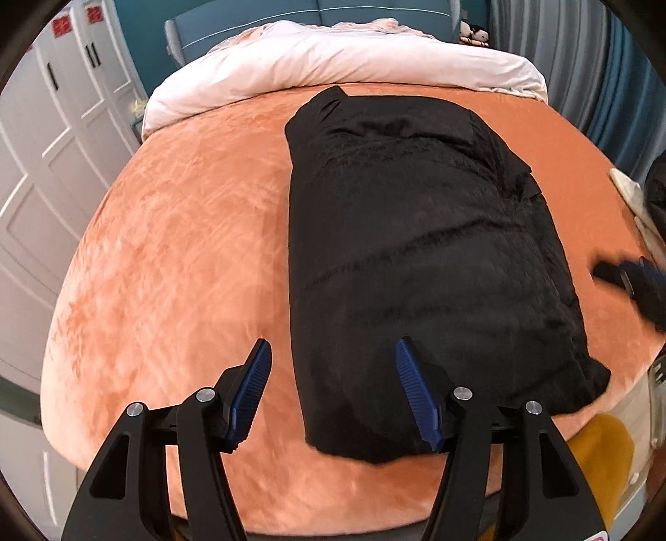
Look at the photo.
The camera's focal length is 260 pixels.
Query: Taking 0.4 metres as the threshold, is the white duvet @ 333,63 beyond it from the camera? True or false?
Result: True
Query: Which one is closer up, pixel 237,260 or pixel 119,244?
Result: Pixel 237,260
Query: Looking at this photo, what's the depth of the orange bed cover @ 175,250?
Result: About 0.348 metres
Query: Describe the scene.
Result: A bedroom is seen through a wide-angle lens, with a black quilted item laid out on a bed covered in orange fabric. Pale bedding is folded back near a blue-grey headboard, with white cabinet doors on the left and curtains on the right. Black grippers with blue pads reach in from the bottom, and part of another black device shows at the right edge.
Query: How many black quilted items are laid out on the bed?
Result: There is one black quilted item laid out on the bed.
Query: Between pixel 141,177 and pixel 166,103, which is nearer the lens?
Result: Pixel 141,177
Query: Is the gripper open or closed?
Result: Open.
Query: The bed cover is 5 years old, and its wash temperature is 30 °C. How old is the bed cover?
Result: 5 years.
